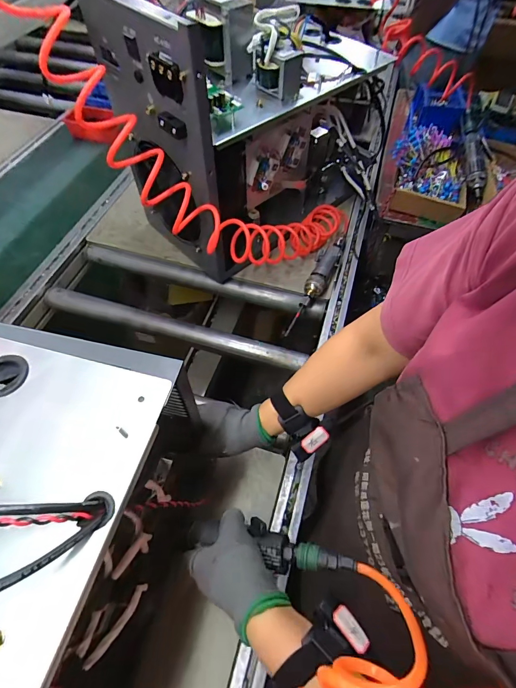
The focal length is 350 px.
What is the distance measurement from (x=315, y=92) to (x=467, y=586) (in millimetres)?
709

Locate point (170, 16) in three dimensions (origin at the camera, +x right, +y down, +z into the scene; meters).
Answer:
(-0.104, -0.390, 0.414)

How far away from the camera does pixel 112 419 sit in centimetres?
29.7

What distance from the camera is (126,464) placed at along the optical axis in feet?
0.912

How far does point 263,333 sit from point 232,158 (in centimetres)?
67.2

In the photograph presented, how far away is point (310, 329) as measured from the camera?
1.239 meters

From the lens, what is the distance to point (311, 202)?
861 mm

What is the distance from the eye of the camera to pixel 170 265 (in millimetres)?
801

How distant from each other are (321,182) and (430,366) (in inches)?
29.24

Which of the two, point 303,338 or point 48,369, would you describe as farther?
point 303,338

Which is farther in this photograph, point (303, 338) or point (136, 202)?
point (303, 338)

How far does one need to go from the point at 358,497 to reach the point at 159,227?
2.378ft

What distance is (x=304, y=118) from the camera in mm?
684

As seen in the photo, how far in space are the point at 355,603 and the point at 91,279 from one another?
1.056 m

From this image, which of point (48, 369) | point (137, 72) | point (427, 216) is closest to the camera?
point (48, 369)

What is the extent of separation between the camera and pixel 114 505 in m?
0.259

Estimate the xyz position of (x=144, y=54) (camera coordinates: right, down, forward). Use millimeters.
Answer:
(-154, -394, 474)

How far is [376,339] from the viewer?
1.264 feet

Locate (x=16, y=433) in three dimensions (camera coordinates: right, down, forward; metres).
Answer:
(-0.201, 0.074, 0.290)

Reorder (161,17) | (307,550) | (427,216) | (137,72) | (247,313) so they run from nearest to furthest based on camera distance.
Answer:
(307,550)
(161,17)
(137,72)
(427,216)
(247,313)

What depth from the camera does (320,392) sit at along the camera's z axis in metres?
0.422

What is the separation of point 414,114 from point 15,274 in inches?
42.31

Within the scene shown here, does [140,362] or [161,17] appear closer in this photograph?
[140,362]
